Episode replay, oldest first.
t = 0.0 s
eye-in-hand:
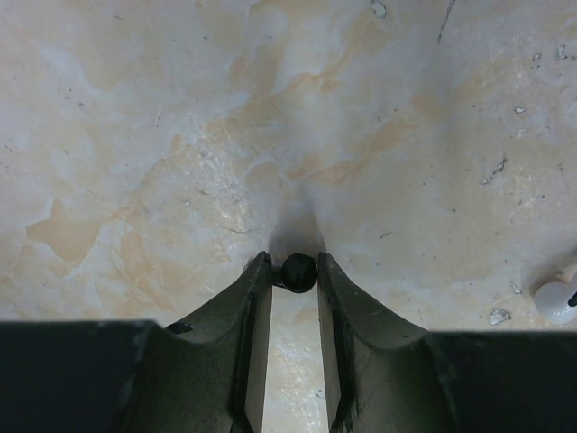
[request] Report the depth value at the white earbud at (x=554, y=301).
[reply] 0.131 metres.
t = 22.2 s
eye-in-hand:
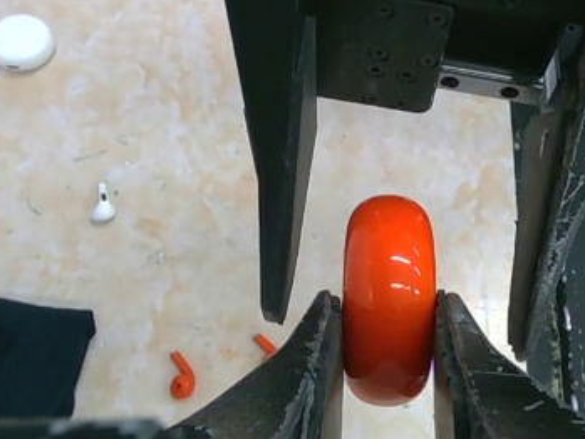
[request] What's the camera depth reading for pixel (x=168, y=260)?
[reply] 0.484 metres.
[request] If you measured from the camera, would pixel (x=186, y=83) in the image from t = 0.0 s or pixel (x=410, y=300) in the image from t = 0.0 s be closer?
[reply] Pixel (x=186, y=83) in the image from t = 0.0 s.
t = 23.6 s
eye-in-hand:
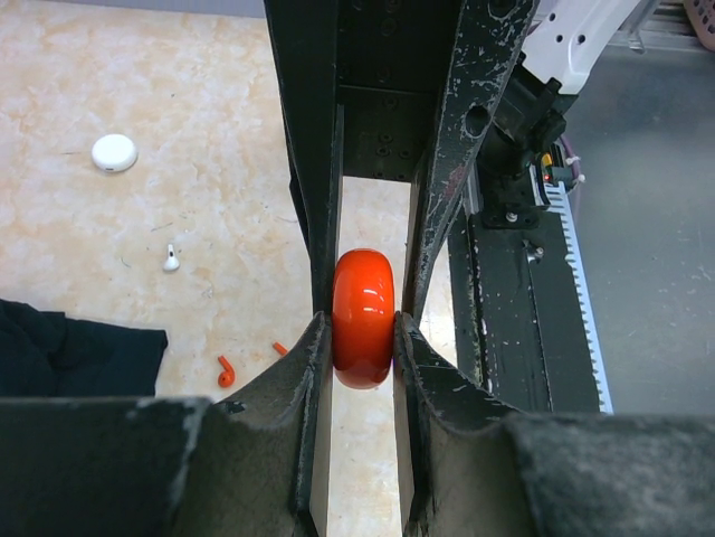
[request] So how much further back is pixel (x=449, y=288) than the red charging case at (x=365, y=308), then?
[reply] 0.360 metres.
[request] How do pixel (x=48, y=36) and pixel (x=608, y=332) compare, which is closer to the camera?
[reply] Pixel (x=608, y=332).
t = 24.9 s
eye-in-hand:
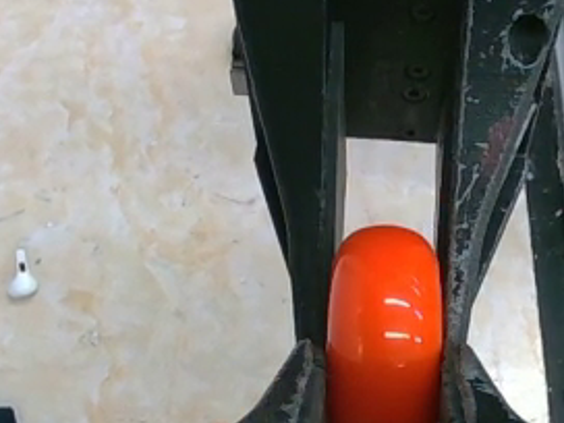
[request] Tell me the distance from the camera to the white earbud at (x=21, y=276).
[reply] 0.496 metres.
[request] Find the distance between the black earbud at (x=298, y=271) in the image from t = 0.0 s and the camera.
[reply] 0.147 metres.
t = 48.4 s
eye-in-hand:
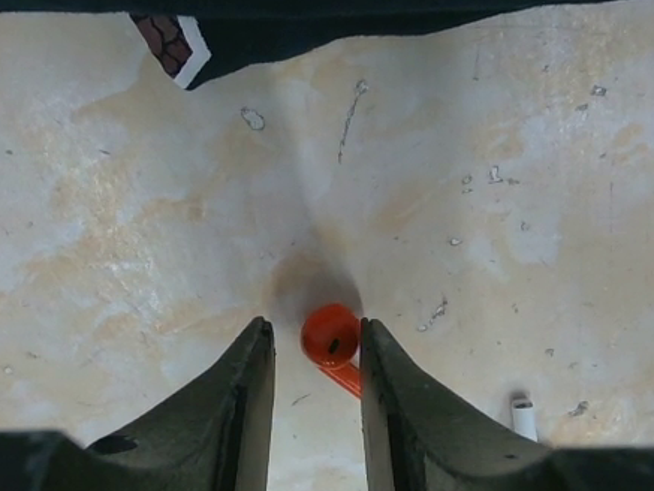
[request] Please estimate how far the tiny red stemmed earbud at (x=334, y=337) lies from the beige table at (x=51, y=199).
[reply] 0.078 metres.
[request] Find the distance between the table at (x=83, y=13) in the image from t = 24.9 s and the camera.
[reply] 0.612 metres.
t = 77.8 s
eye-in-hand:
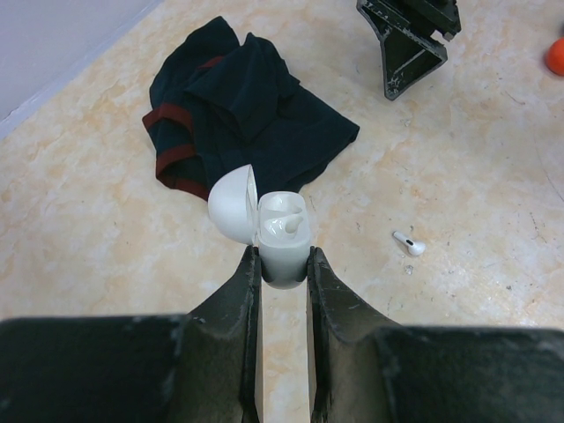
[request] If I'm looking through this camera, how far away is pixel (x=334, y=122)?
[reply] 0.374 metres.
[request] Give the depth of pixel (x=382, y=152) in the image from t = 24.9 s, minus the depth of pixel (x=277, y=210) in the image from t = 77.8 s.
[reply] 0.413 metres.
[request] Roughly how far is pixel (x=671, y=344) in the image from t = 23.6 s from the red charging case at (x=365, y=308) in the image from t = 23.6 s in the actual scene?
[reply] 0.495 metres.
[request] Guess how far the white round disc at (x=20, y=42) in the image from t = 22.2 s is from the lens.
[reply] 0.550 metres.
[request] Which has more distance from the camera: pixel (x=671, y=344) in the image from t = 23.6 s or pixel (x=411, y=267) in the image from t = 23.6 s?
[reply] Pixel (x=671, y=344) in the image from t = 23.6 s.
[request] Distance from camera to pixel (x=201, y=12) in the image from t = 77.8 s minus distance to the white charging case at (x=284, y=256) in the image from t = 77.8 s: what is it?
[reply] 0.397 metres.
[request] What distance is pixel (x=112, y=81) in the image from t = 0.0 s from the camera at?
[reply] 0.135 metres.
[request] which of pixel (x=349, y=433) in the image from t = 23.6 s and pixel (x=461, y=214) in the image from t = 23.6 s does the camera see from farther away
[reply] Pixel (x=461, y=214) in the image from t = 23.6 s.
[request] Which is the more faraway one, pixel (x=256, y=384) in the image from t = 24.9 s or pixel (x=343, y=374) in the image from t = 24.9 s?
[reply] Pixel (x=256, y=384) in the image from t = 24.9 s.
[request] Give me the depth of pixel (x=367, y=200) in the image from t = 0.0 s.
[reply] 0.138 metres.
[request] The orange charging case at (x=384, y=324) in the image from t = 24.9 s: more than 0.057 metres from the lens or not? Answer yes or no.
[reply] Yes.
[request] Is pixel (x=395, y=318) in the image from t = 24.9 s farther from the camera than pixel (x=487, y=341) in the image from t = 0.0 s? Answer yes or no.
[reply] Yes.
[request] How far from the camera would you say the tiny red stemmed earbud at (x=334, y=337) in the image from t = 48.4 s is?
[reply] 0.149 metres.
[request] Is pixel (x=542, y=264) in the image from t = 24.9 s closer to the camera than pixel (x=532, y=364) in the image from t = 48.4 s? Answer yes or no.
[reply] No.
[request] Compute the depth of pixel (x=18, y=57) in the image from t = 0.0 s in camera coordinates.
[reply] 0.137 metres.
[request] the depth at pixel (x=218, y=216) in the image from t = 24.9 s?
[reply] 0.522 metres.
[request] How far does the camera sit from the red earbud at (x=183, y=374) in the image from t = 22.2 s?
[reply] 0.441 metres.
